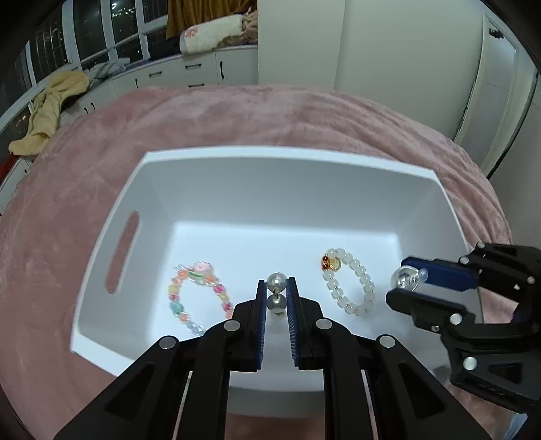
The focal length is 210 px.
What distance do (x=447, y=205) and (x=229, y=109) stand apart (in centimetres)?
42.4

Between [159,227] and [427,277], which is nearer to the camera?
[427,277]

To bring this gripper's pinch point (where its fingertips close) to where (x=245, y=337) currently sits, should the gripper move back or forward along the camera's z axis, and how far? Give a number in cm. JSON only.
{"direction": "back", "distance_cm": 5.6}

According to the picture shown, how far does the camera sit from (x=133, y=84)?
3.615 feet

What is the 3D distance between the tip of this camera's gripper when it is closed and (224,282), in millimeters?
90

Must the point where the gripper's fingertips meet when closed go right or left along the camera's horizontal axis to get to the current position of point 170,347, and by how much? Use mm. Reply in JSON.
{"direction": "left", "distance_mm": 38}

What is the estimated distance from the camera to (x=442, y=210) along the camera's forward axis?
14.4cm

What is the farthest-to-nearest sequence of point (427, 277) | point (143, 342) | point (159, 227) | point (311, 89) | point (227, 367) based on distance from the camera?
point (311, 89) → point (159, 227) → point (143, 342) → point (427, 277) → point (227, 367)

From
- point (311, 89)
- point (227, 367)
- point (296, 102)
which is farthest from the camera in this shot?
point (311, 89)

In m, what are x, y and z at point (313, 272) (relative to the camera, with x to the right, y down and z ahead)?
(0.043, 0.041, 0.208)

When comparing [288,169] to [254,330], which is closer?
[254,330]

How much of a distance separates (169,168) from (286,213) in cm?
12.4

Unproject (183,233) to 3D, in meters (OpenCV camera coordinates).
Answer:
(-0.107, 0.000, 0.234)

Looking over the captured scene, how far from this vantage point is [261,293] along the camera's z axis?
0.106 metres

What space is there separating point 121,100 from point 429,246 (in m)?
0.740

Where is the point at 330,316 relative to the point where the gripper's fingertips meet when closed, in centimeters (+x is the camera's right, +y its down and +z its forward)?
(5.7, 4.6, 5.5)

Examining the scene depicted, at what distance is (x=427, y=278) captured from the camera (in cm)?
11.3

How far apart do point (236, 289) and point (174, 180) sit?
12.3 centimetres

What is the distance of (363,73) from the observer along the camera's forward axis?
0.746m

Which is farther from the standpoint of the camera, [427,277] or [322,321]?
[427,277]

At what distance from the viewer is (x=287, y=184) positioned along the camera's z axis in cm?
17.9

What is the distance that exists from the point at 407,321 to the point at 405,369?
0.167 meters

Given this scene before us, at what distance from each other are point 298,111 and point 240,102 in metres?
0.141

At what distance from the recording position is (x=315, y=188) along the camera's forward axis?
0.590ft

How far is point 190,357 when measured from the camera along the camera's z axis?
64 mm

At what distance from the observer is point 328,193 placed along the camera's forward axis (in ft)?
0.603

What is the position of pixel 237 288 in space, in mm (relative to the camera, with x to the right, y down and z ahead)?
(-35, 55, 201)
